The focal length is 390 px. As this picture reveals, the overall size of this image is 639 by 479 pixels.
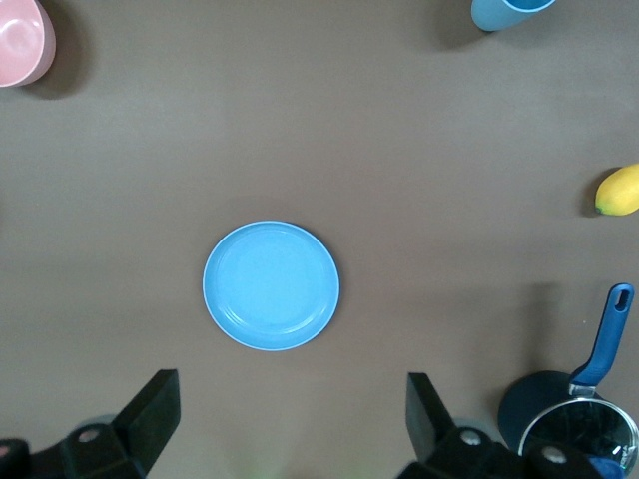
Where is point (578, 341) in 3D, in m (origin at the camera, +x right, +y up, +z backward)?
(0.398, -0.156, -0.594)

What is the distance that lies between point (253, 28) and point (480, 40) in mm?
307

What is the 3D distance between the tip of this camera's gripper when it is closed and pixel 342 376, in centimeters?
47.6

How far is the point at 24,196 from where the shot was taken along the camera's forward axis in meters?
0.563

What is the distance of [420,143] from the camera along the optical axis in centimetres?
54.2

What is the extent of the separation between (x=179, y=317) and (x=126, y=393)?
16.4cm

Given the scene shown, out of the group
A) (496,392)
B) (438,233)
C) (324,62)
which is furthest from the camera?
(496,392)

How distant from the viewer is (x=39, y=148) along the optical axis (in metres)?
0.550

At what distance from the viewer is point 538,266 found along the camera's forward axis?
0.573 meters

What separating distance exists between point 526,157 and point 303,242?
0.340 meters

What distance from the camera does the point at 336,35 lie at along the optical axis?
1.695 ft

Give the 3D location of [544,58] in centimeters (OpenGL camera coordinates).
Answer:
(30.2, 24.8, -51.9)

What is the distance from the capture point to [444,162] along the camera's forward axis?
54.6 centimetres

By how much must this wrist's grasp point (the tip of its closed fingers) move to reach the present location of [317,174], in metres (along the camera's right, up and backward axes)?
(0.004, 0.155, -0.388)

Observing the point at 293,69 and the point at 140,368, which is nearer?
the point at 293,69

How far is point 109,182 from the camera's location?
558 mm

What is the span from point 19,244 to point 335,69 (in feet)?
1.757

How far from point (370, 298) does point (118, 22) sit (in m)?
0.524

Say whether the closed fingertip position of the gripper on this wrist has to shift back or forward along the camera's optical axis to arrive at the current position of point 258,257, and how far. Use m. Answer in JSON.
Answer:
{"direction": "forward", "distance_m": 0.405}

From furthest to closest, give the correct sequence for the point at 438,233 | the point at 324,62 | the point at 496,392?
the point at 496,392 → the point at 438,233 → the point at 324,62

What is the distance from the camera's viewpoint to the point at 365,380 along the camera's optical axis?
2.007 feet

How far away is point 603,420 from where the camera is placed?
21.66 inches

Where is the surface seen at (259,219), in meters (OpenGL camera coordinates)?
(-0.092, 0.032, -0.565)

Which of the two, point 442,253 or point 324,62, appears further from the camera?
point 442,253

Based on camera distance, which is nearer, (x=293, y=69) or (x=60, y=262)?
(x=293, y=69)

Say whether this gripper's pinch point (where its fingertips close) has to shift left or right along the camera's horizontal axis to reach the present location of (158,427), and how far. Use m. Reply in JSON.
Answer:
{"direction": "left", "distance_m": 0.045}

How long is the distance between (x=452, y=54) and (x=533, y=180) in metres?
0.210
